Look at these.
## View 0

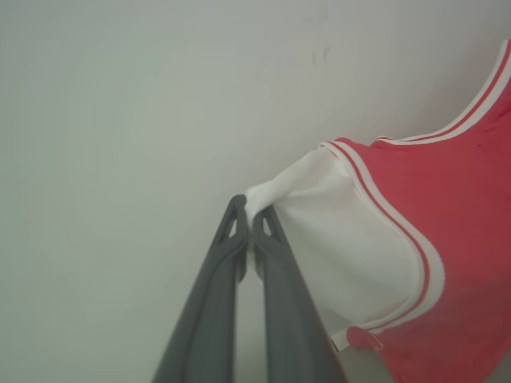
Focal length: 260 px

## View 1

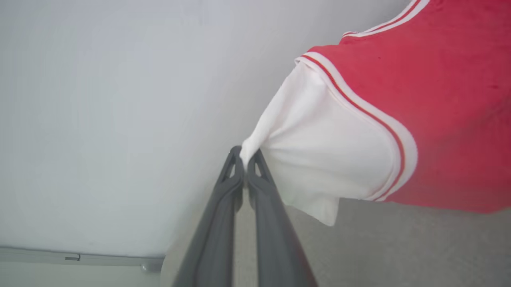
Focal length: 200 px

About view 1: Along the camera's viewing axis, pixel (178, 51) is 38.7 cm out.
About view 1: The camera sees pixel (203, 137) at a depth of 52.8 cm.
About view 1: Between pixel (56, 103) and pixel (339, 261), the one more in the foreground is pixel (339, 261).
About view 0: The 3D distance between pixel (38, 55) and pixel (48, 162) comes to 9.8 cm.
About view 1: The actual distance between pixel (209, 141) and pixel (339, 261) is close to 40.1 cm.
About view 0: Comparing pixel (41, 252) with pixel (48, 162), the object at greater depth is pixel (41, 252).
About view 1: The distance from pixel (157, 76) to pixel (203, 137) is 18.9 cm.
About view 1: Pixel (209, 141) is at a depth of 54.5 cm.
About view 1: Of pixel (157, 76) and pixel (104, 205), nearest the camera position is pixel (157, 76).
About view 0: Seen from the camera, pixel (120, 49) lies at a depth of 22.2 cm.
